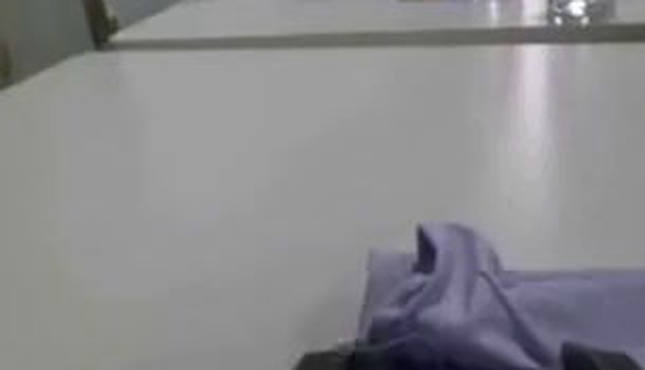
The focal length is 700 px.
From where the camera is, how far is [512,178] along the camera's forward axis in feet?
1.15

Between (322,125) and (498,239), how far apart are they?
0.586 feet

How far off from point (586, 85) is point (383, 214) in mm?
219

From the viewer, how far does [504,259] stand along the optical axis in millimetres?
284

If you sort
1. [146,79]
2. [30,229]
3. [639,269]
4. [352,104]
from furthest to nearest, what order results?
[146,79]
[352,104]
[30,229]
[639,269]

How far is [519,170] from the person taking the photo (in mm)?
361

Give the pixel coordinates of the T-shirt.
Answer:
(455, 305)

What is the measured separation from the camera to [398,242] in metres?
0.31

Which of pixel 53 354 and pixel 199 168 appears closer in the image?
pixel 53 354

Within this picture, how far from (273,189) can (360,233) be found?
7.0 cm

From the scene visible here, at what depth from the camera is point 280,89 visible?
1.718 feet

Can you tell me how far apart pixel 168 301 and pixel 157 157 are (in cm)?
15.6

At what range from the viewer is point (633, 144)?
0.37m

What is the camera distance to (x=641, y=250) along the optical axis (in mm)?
279

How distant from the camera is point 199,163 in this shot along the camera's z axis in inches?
16.20

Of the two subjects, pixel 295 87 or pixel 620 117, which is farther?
pixel 295 87

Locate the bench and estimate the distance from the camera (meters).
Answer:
(170, 220), 0.352 meters

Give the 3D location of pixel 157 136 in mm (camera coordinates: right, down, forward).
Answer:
(-102, -30, 461)

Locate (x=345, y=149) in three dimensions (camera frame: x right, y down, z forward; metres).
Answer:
(0.015, -0.021, 0.409)
